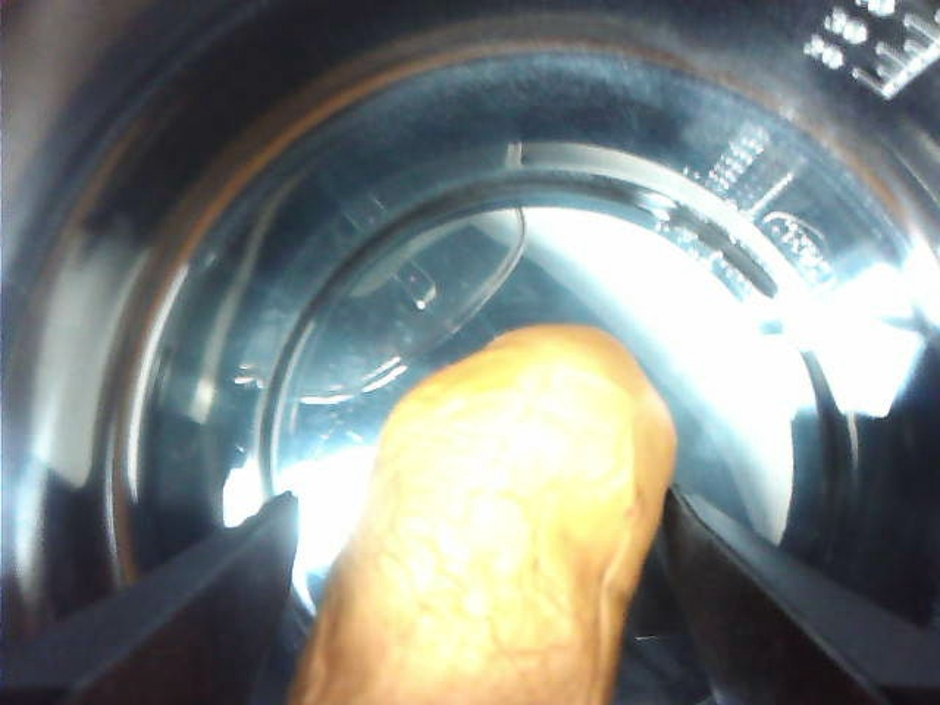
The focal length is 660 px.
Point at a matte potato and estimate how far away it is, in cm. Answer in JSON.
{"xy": [500, 529], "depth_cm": 8.9}
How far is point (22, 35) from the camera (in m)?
0.10
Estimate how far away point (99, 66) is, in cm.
10.8
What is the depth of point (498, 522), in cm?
9.0
